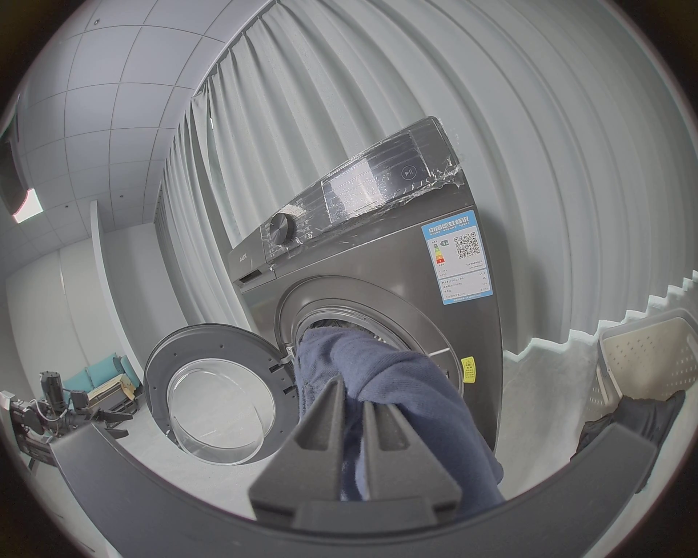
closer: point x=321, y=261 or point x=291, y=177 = Point x=321, y=261
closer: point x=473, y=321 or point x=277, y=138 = Point x=473, y=321
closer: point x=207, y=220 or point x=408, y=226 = Point x=408, y=226
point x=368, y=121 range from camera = 69.1 centimetres
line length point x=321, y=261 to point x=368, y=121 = 77.9 centimetres
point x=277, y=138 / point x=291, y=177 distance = 27.3 centimetres
